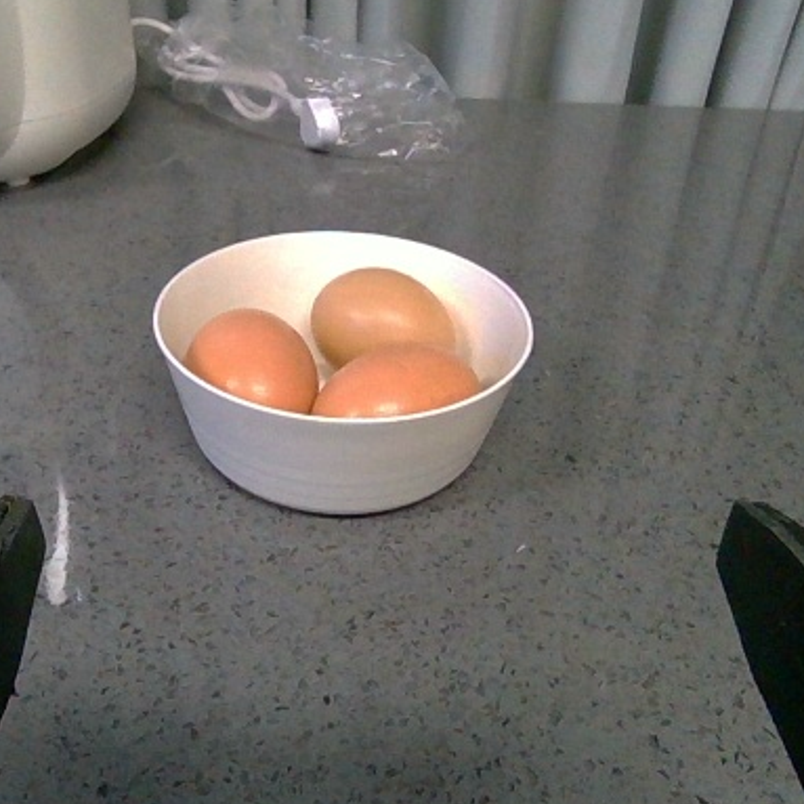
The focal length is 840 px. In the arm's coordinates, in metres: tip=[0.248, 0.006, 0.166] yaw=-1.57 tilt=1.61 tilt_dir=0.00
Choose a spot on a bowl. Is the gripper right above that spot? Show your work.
Bowl: pixel (307, 462)
Where the gripper would land: below the image
Error right in the image ≈ -0.007 m
Error up in the image ≈ 0.111 m
Image right, in the arm's axes = (cos(yaw), sin(yaw)) = (cos(-1.57), sin(-1.57)) = (0.001, -1.000)
Image up, in the arm's axes = (-sin(yaw), cos(yaw)) = (1.000, 0.001)
Move = error right * image right + error up * image up = -0.007 * (0.001, -1.000) + 0.111 * (1.000, 0.001) = (0.111, 0.007) m
Target = tip + move = (0.248, 0.006) + (0.111, 0.007) = (0.359, 0.013) m
Length of the move = sqrt(0.111^2 + 0.007^2) = 0.111 m
Lined up (within 0.02 m)? 0.111 >= 0.02, so no
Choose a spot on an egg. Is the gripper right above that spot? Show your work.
Egg: pixel (246, 351)
Where the gripper would land: below the image
Error right in the image ≈ -0.025 m
Error up in the image ≈ 0.147 m
Image right, in the arm's axes = (cos(yaw), sin(yaw)) = (cos(-1.57), sin(-1.57)) = (0.001, -1.000)
Image up, in the arm's axes = (-sin(yaw), cos(yaw)) = (1.000, 0.001)
Move = error right * image right + error up * image up = -0.025 * (0.001, -1.000) + 0.147 * (1.000, 0.001) = (0.147, 0.025) m
Target = tip + move = (0.248, 0.006) + (0.147, 0.025) = (0.395, 0.031) m
Length of the move = sqrt(0.147^2 + 0.025^2) = 0.149 m
Lined up (within 0.02 m)? 0.149 >= 0.02, so no
